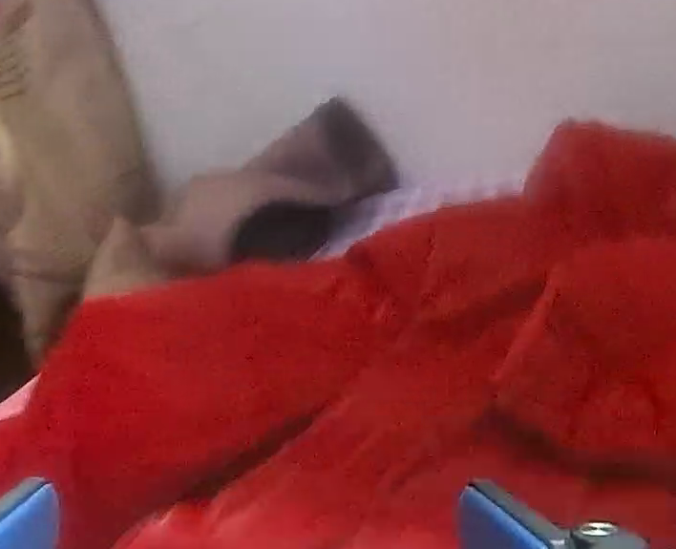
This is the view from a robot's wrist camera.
1. Determine whether the point at <151, 407> is located at a distance greater than 18 centimeters from the camera.
A: No
B: Yes
B
2. please estimate depth for the point at <457, 210>
A: 73.0 centimeters
B: 38.7 centimeters
B
3. Based on this photo, what's the distance between the point at <491, 267> and the point at <151, 407>?
A: 37.4 centimeters
B: 8.6 centimeters
C: 17.9 centimeters
C
4. What distance separates the point at <548, 200> from the camera?
A: 17.9 centimeters
B: 36.5 centimeters
C: 74.6 centimeters
D: 152.2 centimeters
B
5. Where along the depth axis is the point at <491, 267>, counting from the camera?
A: 34.6 centimeters
B: 97.1 centimeters
C: 58.0 centimeters
A
6. Compute the depth of the point at <249, 382> in camera coordinates.
A: 33.5 centimeters
B: 21.8 centimeters
A
7. What is the distance between the camera and the point at <417, 293>?
A: 35.4 centimeters
B: 159.8 centimeters
C: 96.7 centimeters
D: 58.5 centimeters
A
